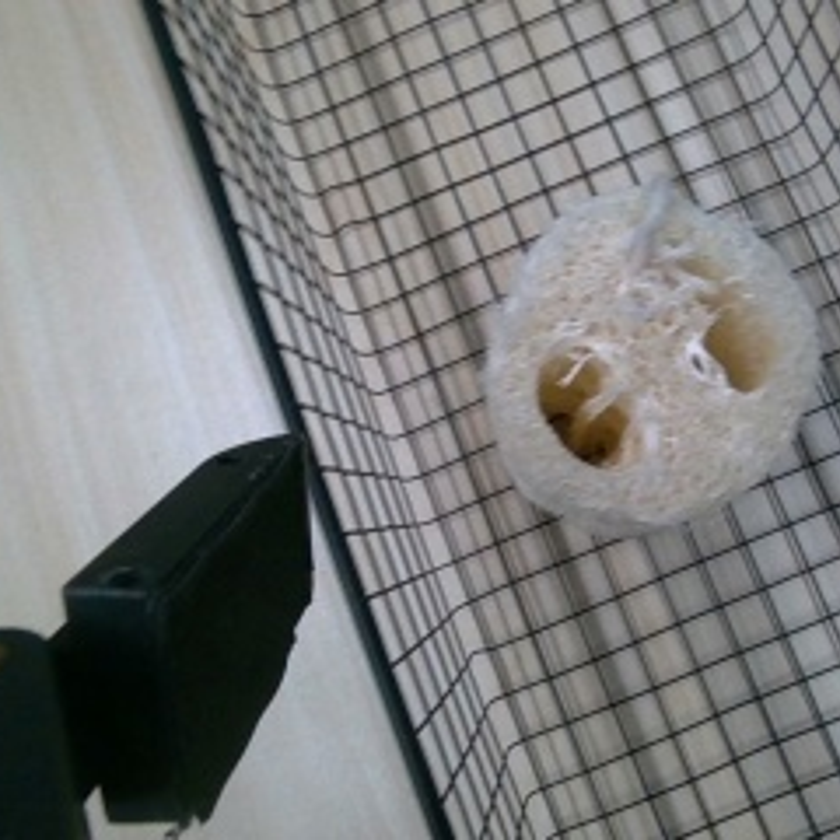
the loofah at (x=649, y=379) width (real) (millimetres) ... 61
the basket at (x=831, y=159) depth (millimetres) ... 221
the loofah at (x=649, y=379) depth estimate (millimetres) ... 139
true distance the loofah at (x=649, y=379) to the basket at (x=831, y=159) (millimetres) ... 127
